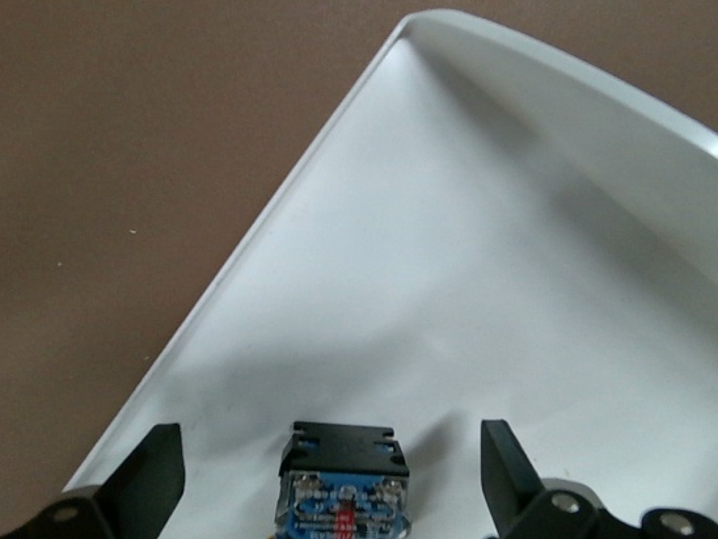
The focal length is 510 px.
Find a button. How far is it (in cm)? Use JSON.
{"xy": [342, 487], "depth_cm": 13.9}
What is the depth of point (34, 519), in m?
0.10
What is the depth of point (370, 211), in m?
0.16
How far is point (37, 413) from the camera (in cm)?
23.3
